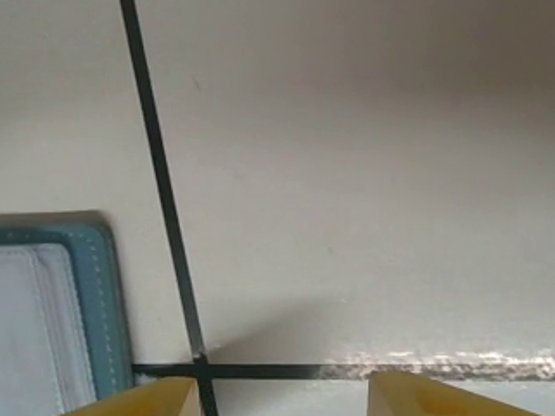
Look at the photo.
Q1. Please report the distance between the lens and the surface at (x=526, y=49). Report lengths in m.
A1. I'd estimate 0.128 metres.

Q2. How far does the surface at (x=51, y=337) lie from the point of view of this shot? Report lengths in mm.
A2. Roughly 177 millimetres.

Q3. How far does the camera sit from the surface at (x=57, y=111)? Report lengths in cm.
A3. About 16.5 centimetres.

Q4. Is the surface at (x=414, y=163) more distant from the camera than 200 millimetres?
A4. nope

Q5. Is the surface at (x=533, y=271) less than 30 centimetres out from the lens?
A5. yep

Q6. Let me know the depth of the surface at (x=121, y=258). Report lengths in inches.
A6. Its depth is about 6.7 inches.

